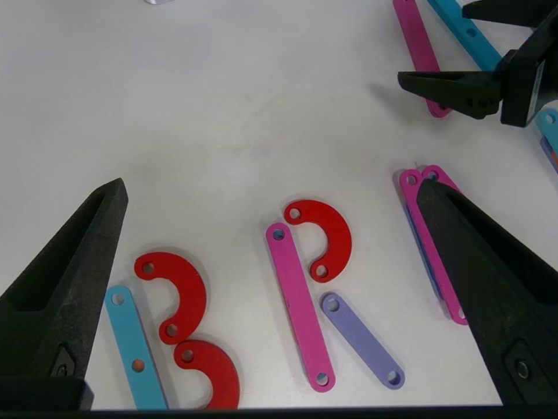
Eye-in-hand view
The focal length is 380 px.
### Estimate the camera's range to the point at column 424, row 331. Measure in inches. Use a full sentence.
Looking through the camera, the point at column 424, row 331 is about 12.3 in away.

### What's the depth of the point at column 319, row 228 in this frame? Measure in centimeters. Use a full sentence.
From the viewpoint of this photo, the point at column 319, row 228 is 31.4 cm away.

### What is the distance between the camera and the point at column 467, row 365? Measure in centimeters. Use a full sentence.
The point at column 467, row 365 has a depth from the camera of 31.1 cm.

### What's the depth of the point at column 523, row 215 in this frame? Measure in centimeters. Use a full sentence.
The depth of the point at column 523, row 215 is 34.3 cm.

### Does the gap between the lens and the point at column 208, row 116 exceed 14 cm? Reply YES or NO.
YES

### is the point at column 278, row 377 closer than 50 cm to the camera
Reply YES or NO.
YES

